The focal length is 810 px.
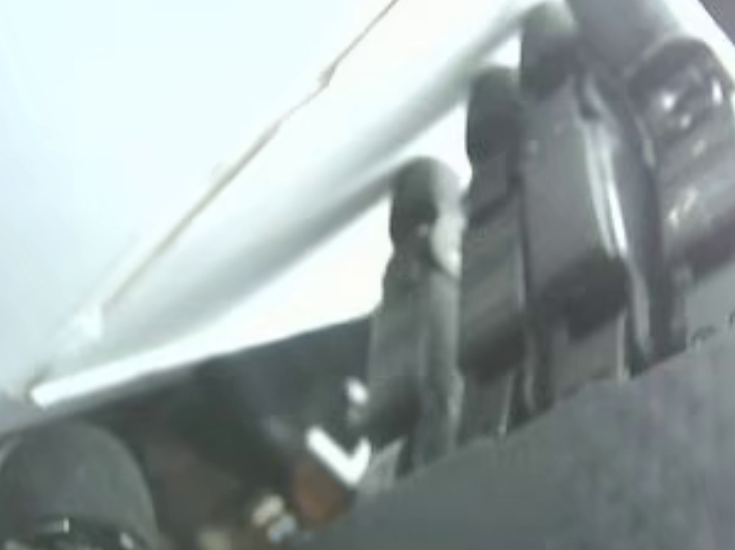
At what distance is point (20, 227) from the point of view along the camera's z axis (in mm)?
130

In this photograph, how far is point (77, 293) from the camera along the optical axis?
12.8 centimetres

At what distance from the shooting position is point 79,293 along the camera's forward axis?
12.7 cm

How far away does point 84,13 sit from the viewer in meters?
0.124

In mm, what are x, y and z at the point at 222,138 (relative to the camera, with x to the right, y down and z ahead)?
(-20, -19, 118)

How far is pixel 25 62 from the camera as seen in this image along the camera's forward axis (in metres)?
0.128

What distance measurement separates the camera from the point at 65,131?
0.126m

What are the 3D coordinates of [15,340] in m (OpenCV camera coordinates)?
(-0.055, 0.010, 0.132)

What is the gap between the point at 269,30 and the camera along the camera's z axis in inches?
4.50

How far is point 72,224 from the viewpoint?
12.7 centimetres

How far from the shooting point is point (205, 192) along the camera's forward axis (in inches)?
4.71
